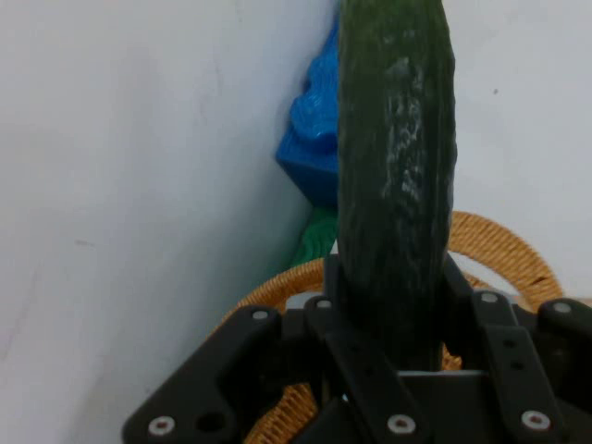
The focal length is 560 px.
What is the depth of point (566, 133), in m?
0.447
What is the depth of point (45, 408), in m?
0.474
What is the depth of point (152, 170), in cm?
50.5
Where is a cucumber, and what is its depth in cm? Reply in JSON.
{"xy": [398, 138], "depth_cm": 14.0}
